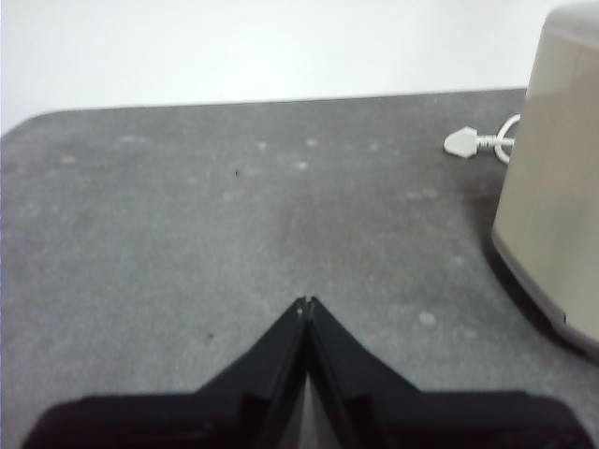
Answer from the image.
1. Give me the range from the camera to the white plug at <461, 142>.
Maybe 49.9 cm.
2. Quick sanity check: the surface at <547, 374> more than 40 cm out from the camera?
No
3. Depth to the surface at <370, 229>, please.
37.5 cm from the camera.
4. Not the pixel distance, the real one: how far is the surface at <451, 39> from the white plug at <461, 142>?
It comes to 29.1 cm.
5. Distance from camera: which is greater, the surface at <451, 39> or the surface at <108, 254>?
The surface at <451, 39>, it's more distant.
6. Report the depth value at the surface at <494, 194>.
The depth is 42.2 cm.
